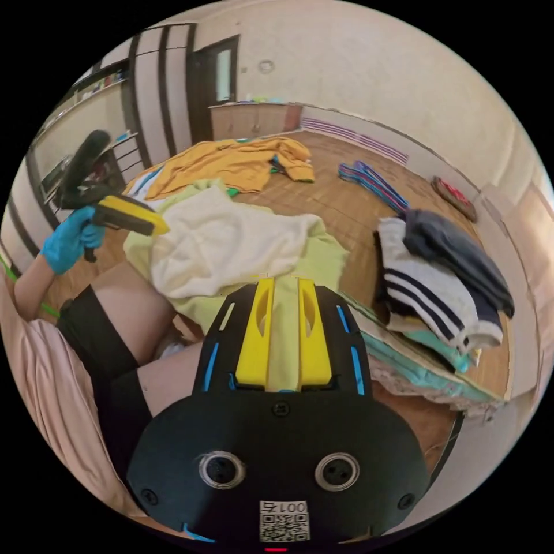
**Less than 100 mm from the camera: is that where point (x=189, y=235) is?
A) Yes
B) No**
B) No

**Less than 200 mm from the camera: is that where point (x=142, y=292) is?
A) No
B) Yes**
A) No

**Less than 400 mm from the camera: is that where point (x=169, y=244) is?
A) No
B) Yes**
B) Yes

**Less than 100 mm from the camera: is that where point (x=197, y=312) is?
A) No
B) Yes**
A) No

**Less than 100 mm from the camera: is that where point (x=348, y=353) is?
A) Yes
B) No**
A) Yes

**Less than 670 mm from the camera: is that where point (x=267, y=225) is?
A) No
B) Yes**
B) Yes

**What's the z-distance of point (x=355, y=269) from the camera?
A) 39 mm
B) 82 mm
C) 173 mm
D) 363 mm**
D) 363 mm

**Say how far point (x=348, y=353) is from point (x=355, y=269).
A) 114 mm
B) 236 mm
C) 339 mm
D) 164 mm**
C) 339 mm

